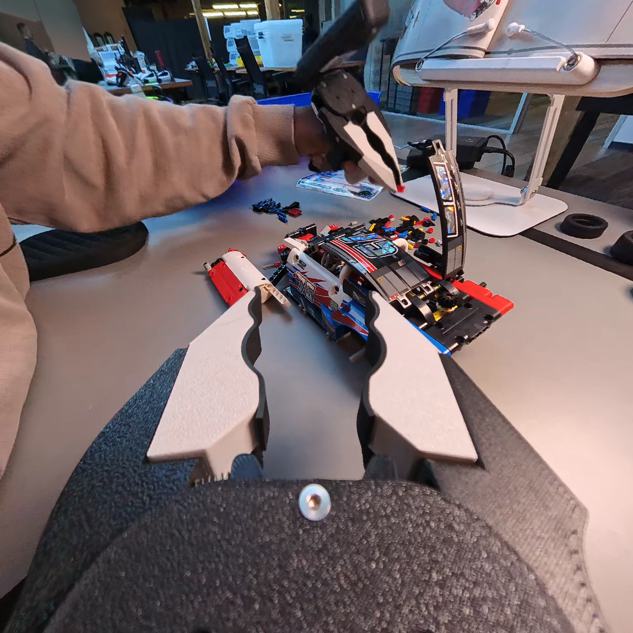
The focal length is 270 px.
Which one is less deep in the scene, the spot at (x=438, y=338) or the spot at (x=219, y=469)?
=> the spot at (x=219, y=469)
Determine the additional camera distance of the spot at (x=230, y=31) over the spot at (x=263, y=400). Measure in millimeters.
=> 4075 millimeters
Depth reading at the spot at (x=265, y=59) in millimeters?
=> 3665 millimeters
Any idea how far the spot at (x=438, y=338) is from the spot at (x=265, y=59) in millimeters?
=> 5050 millimeters
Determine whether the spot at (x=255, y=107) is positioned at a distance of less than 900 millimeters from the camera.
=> yes
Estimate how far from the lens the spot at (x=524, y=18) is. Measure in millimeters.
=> 273 millimeters
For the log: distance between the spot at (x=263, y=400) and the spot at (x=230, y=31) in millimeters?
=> 6200 millimeters
